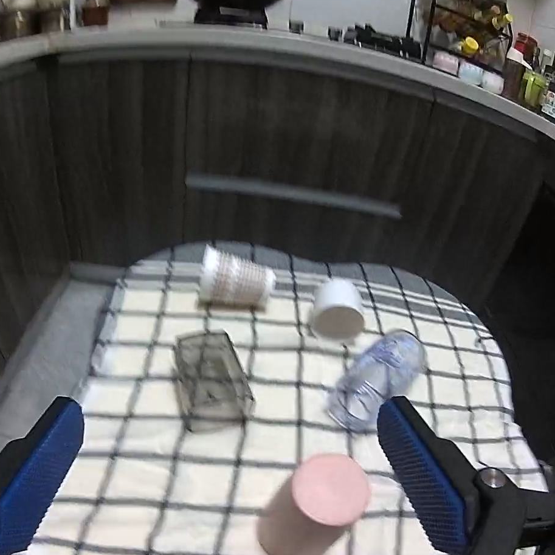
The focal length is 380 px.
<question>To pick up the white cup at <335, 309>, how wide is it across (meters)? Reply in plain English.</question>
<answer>0.064 m</answer>
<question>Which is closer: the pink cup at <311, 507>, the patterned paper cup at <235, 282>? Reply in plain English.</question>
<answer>That's the pink cup.</answer>
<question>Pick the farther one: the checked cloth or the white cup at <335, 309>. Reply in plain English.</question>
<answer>The white cup is farther.</answer>
